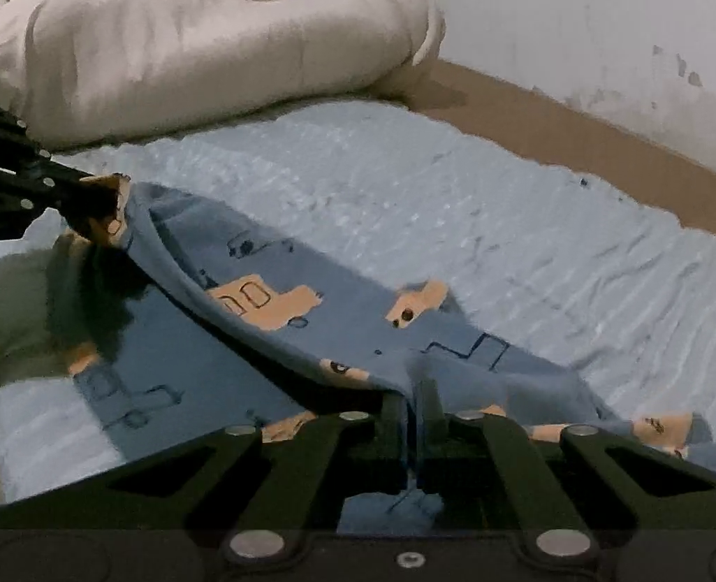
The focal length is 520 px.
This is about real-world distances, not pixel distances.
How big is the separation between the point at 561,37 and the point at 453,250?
1.263 m

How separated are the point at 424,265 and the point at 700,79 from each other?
1.182 meters

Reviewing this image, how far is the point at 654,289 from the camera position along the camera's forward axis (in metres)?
0.404

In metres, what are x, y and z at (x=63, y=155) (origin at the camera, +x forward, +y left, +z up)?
(0.497, 0.330, 0.143)

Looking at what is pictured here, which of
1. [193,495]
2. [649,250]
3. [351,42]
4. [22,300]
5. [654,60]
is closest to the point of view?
[193,495]

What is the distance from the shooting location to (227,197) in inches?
18.26

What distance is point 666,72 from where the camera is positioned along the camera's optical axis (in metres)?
1.125

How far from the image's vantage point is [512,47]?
4.836 ft

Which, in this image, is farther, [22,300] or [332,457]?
[22,300]

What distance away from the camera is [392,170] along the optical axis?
1.863 feet

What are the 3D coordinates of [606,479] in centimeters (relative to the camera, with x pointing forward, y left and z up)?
(6.8, -3.7, -2.9)

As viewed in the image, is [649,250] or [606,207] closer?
[649,250]

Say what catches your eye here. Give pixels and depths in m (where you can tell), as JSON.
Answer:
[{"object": "rolled cream duvet", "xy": [168, 38], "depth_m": 0.549}, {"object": "pants", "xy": [280, 304]}]

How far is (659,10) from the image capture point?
3.524 feet

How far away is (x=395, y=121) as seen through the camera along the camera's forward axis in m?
0.728

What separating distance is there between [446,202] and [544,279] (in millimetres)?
145

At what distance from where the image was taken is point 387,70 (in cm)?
91.6

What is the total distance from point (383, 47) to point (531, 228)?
1.742 ft
